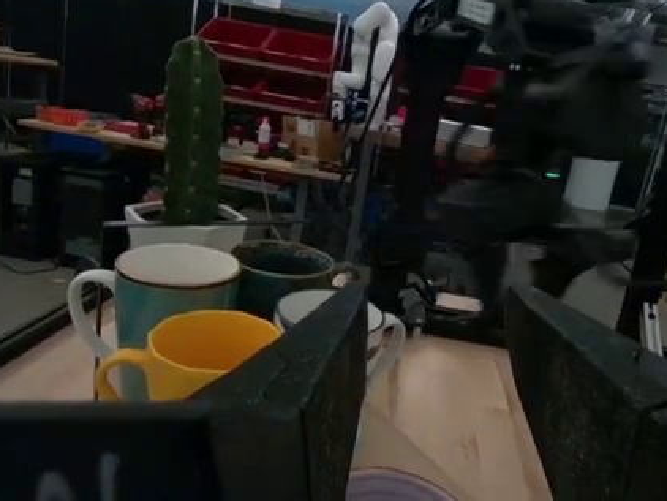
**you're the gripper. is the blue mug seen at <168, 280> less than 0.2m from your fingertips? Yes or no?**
no

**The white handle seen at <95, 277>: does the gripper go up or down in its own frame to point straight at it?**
down

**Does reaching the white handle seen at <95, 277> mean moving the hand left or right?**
left

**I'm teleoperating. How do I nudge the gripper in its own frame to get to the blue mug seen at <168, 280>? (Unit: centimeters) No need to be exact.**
18cm to the left, 12cm down and 25cm forward

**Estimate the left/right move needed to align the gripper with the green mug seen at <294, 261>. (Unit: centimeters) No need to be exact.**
12cm to the left

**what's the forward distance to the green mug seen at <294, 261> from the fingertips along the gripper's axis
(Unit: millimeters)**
~373mm

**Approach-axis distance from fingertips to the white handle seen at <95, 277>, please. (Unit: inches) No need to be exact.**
~11in

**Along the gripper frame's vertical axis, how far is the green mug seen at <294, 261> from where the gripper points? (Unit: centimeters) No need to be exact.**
16cm down

